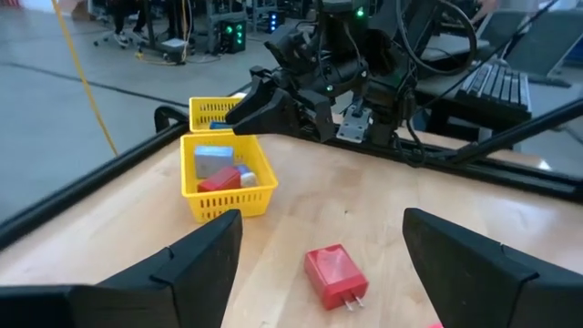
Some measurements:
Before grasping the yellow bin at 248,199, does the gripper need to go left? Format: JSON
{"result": true}
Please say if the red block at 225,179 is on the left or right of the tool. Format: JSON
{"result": "left"}
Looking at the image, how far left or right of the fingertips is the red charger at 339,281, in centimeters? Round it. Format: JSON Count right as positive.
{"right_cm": 3}
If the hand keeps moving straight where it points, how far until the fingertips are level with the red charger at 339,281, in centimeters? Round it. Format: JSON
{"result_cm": 14}
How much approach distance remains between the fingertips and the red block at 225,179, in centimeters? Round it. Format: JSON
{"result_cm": 26}
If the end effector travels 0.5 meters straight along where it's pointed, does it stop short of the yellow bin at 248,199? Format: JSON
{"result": false}
